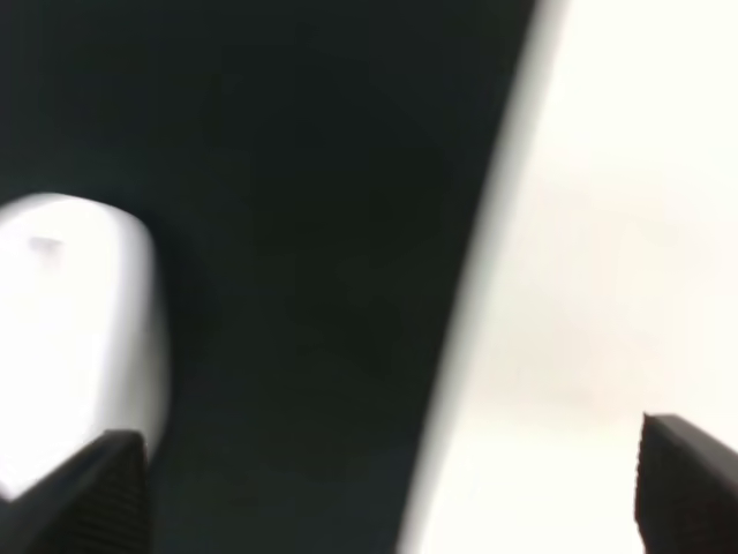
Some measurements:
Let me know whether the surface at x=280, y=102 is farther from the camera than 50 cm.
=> No
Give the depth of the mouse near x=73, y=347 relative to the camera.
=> 22.4 cm
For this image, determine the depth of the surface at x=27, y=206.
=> 24.2 cm
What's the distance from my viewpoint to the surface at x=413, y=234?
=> 23.6 cm
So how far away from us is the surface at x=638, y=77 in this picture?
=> 23.2 cm
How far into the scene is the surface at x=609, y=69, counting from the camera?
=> 23.2 cm
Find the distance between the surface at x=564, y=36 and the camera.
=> 23.3 cm
